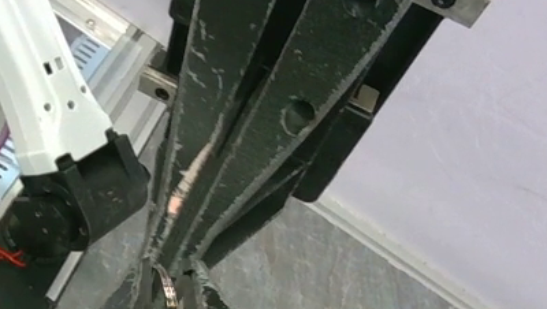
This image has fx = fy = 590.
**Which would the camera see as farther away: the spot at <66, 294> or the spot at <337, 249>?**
spot at <337, 249>

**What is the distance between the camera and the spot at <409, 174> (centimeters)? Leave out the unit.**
77.5

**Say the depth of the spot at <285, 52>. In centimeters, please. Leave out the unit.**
15.4

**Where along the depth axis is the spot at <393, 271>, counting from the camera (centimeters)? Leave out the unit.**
76.6

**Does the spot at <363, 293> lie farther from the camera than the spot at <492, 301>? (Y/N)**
N

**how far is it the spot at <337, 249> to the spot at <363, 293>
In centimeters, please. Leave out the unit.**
5.9

